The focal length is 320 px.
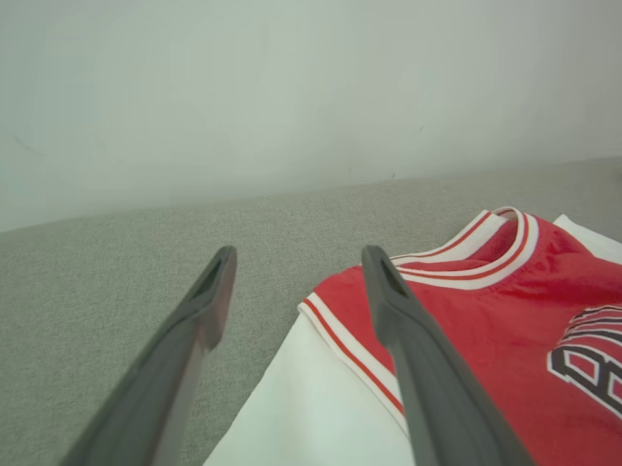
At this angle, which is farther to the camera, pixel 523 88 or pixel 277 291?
pixel 523 88

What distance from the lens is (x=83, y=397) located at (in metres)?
0.166

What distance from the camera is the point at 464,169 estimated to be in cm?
59.9

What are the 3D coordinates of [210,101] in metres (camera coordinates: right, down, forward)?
(-0.125, -0.162, 0.379)

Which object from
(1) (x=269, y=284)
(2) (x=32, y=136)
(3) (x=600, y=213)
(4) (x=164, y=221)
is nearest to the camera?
(1) (x=269, y=284)

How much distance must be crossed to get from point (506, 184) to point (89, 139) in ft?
1.708

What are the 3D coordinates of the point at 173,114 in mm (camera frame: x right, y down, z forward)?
(-170, -145, 373)

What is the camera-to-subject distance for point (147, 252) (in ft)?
0.842

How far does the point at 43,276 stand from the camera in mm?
231

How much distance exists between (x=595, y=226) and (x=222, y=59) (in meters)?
0.455

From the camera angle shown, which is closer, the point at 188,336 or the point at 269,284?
the point at 188,336

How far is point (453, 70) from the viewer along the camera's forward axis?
0.465 meters

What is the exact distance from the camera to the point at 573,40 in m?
0.496

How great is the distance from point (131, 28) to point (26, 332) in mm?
302

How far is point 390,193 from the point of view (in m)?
0.368

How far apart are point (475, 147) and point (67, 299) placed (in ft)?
2.049

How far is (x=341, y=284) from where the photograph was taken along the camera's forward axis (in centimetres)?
21.0

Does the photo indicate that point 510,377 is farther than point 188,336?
Yes

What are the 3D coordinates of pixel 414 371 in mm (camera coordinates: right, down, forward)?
(21, 28, 65)

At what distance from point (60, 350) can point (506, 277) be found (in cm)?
30.1

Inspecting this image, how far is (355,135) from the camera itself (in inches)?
18.91

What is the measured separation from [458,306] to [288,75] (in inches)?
12.98

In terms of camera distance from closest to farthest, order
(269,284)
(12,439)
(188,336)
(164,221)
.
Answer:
(188,336)
(12,439)
(269,284)
(164,221)
